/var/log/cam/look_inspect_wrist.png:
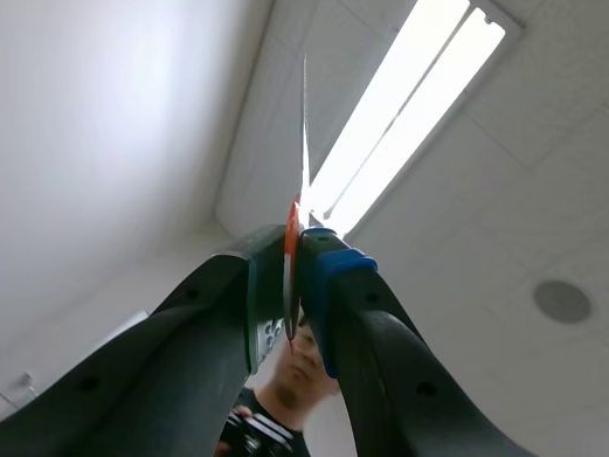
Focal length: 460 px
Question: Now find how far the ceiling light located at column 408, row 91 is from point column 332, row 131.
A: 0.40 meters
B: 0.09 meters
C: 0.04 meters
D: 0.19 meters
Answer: A

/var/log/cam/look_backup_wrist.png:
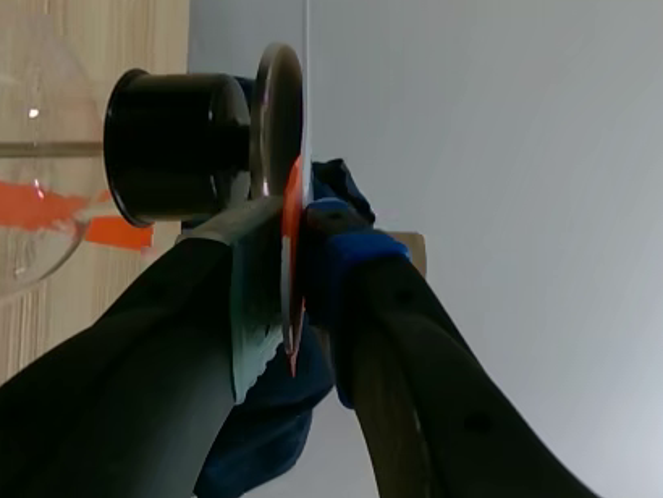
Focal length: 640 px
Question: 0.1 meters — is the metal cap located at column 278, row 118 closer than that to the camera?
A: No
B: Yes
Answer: A

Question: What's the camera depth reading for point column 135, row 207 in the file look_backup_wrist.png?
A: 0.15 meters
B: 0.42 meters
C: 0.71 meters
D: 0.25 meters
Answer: A

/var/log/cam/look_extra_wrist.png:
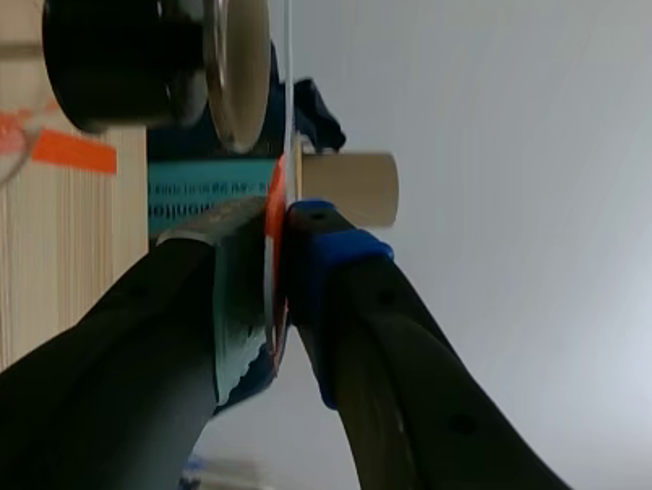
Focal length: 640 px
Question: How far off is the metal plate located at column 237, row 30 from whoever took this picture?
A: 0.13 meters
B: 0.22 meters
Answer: A

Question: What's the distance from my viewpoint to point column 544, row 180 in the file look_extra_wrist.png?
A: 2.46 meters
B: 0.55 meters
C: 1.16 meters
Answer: C

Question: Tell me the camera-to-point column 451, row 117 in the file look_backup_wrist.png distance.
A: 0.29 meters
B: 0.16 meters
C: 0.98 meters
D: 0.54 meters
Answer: C

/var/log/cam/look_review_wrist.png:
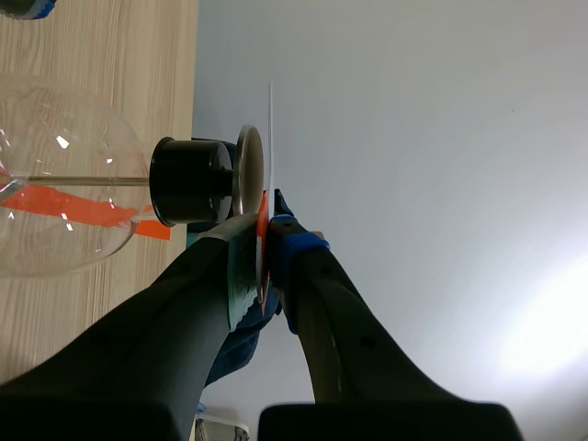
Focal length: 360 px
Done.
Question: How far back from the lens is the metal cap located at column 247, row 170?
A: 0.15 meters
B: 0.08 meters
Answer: A

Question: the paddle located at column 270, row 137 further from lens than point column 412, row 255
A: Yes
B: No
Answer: B

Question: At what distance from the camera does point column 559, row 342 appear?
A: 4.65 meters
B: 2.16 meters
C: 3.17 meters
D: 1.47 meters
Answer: D

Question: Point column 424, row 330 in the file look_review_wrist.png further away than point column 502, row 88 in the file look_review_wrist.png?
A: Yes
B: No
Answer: A

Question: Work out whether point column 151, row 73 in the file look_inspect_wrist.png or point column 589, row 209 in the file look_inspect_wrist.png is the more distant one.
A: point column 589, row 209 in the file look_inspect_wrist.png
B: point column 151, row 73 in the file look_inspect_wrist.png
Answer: B

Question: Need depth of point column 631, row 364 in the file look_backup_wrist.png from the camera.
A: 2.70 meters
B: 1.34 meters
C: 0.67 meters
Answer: B

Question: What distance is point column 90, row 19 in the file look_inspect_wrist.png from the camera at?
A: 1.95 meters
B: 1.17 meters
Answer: B

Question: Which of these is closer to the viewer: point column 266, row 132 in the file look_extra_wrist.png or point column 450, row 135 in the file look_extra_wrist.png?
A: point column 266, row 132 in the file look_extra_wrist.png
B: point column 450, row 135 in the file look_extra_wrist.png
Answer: A

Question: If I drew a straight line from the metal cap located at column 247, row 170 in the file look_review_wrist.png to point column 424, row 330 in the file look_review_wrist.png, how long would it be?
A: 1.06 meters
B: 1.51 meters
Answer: B

